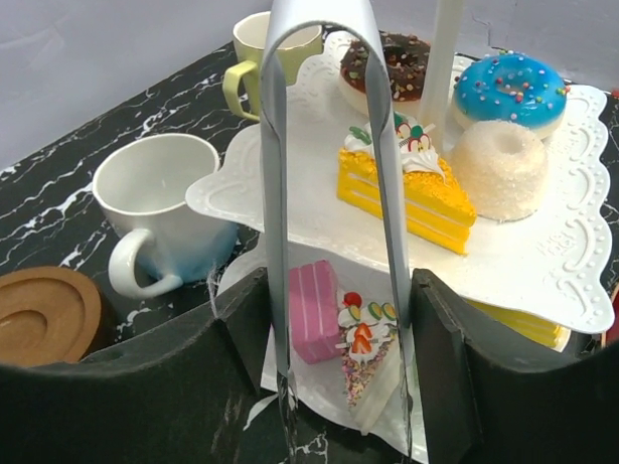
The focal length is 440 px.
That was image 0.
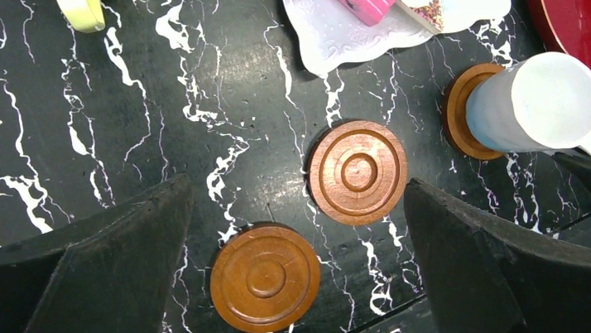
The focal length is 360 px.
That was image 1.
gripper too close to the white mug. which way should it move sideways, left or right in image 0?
right

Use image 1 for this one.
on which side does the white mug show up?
right

